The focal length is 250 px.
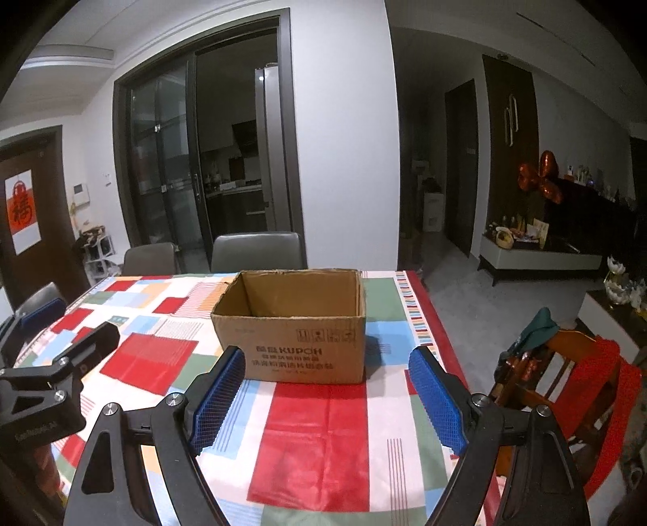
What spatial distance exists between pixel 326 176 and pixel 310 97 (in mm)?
496

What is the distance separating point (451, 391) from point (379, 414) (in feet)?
1.004

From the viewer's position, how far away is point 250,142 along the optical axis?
3.185 m

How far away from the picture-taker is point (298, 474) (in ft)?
0.839

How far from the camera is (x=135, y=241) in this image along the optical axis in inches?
66.00

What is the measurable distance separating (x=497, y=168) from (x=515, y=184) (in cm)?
26.8

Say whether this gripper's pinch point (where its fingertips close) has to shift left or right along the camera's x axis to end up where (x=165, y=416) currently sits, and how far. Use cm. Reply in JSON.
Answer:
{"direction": "left", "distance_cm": 5.7}

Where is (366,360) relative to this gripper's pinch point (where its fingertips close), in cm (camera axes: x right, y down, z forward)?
(7.2, 11.7, 31.9)

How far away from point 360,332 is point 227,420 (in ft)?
0.846

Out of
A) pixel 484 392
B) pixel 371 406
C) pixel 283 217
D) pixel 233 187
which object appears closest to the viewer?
pixel 371 406

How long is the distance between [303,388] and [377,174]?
1273mm

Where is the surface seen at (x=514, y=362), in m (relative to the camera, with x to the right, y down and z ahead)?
(0.428, 0.191, 0.428)

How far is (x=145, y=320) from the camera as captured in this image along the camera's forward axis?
0.584 meters

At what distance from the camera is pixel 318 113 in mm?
1190

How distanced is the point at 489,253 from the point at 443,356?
2086 millimetres

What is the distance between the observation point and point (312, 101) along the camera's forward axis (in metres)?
1.155

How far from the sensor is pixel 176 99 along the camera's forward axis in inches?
47.49

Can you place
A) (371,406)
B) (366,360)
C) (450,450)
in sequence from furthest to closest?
1. (366,360)
2. (371,406)
3. (450,450)

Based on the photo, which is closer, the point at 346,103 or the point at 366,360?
the point at 366,360

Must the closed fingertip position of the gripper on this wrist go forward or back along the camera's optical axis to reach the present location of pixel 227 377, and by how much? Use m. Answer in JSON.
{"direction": "back", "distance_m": 0.033}

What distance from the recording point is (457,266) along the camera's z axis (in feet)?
7.904

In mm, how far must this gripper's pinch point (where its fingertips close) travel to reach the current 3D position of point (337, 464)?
256

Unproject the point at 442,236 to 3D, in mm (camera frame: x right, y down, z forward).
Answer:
(1644, -604, 3276)

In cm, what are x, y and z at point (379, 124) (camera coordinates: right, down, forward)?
(29.5, -87.5, 119.6)

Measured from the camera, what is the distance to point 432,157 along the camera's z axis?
3186 millimetres

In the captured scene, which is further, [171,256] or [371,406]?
[171,256]

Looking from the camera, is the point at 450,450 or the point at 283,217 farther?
the point at 283,217
